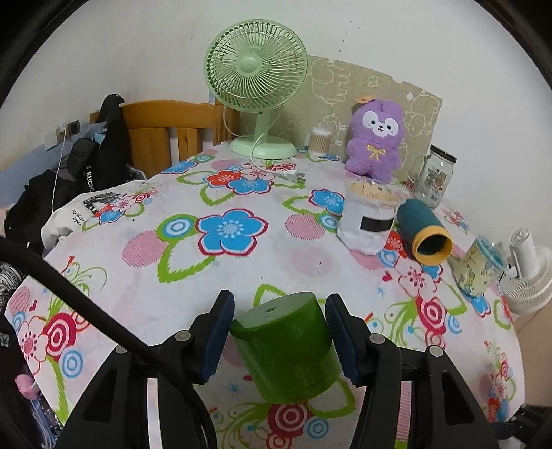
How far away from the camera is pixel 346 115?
0.482m

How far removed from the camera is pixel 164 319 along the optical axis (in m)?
0.151

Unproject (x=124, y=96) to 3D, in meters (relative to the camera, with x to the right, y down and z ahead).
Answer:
(-0.700, -0.656, 0.600)

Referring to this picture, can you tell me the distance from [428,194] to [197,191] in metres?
0.480

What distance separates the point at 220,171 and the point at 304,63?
275 mm

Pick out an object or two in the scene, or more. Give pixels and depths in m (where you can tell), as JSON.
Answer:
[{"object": "white toothpick container", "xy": [367, 221], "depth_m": 0.217}, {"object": "lidded plastic cup", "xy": [480, 269]}, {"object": "green cup", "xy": [286, 349], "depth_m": 0.086}, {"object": "green fan", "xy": [257, 86], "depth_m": 0.330}]

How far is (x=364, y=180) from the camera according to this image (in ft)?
1.454

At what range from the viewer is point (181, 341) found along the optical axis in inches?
2.84

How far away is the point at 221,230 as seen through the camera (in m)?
0.249

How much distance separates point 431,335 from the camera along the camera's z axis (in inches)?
6.32

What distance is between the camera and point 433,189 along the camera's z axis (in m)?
0.378

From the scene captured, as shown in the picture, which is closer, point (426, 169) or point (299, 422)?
point (299, 422)

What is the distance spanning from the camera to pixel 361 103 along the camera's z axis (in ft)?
1.387

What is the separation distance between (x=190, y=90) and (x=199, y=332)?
0.765 meters

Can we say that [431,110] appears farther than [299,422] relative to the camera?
Yes

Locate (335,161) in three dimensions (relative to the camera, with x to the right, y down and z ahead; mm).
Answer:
(157, -215, 531)

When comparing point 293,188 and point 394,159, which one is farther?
point 394,159
